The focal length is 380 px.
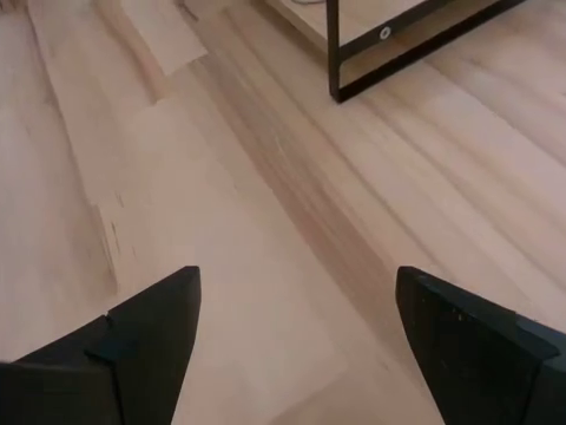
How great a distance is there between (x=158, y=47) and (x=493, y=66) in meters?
0.27

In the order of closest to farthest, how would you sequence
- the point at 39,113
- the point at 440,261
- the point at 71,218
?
the point at 440,261, the point at 71,218, the point at 39,113

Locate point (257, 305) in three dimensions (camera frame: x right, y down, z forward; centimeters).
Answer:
(-1.4, 5.0, 20.7)

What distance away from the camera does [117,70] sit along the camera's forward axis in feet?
1.10

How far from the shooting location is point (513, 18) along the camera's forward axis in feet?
0.93

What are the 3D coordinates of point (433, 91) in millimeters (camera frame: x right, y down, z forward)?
(102, -82, 263)

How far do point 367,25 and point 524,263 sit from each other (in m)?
0.16

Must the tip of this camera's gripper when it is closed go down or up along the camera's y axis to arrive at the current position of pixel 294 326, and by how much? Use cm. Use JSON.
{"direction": "down", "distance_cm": 4.0}

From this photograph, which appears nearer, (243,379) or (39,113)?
(243,379)

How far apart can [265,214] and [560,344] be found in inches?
7.14

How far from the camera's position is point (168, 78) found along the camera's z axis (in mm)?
318

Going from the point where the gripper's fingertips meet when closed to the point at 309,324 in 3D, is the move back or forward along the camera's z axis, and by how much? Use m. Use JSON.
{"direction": "forward", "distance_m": 0.089}

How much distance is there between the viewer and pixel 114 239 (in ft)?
0.80

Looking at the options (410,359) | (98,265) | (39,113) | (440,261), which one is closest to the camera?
(410,359)

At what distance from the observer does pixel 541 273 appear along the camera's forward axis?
0.633ft

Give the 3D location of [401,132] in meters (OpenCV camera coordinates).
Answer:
(0.076, -0.051, 0.250)

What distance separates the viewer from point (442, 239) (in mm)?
210

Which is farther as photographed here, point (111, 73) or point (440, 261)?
point (111, 73)

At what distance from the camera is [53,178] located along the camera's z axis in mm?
282

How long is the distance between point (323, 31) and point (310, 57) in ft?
0.18

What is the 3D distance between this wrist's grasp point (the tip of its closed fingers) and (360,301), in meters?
0.10

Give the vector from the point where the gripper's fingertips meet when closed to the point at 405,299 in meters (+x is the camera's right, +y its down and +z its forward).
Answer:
(0.026, 0.004, -0.006)

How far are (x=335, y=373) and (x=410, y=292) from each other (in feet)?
0.34

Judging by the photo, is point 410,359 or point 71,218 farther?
point 71,218

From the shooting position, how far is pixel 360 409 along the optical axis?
0.17m

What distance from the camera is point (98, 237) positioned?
248 mm

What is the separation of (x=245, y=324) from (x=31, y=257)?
15.9cm
